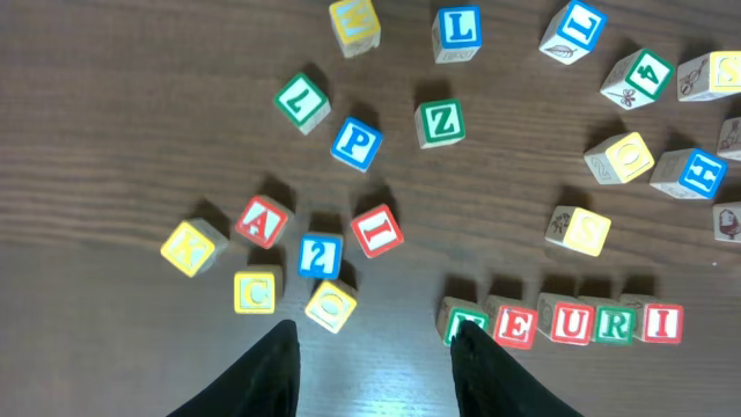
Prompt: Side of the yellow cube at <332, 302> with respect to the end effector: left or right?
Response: left

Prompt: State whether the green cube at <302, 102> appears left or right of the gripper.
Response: left

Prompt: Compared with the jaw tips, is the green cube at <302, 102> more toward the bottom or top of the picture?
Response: top

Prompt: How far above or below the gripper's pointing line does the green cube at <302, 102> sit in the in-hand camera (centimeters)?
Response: up: 2.1 cm

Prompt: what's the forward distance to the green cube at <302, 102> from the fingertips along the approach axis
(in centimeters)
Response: ~20.9 cm

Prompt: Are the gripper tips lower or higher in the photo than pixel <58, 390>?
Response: higher

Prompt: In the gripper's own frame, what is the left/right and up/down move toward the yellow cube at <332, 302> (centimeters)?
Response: left: 2.9 cm, down: 11.3 cm

